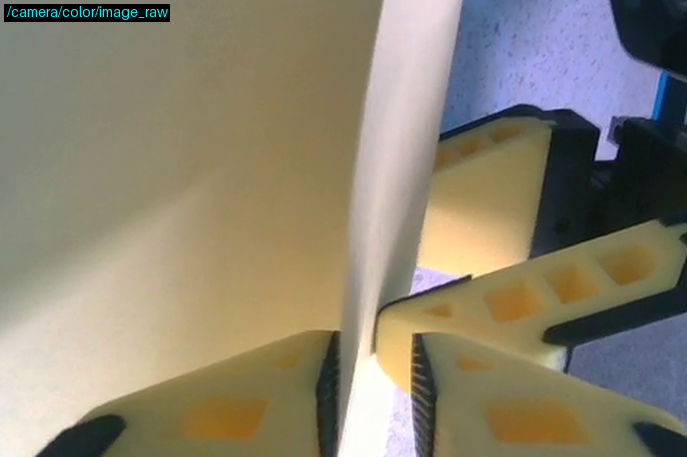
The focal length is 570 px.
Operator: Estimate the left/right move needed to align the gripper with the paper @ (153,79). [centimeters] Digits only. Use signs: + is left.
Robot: 4.1
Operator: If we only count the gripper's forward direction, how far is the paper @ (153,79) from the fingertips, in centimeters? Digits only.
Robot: 2.9
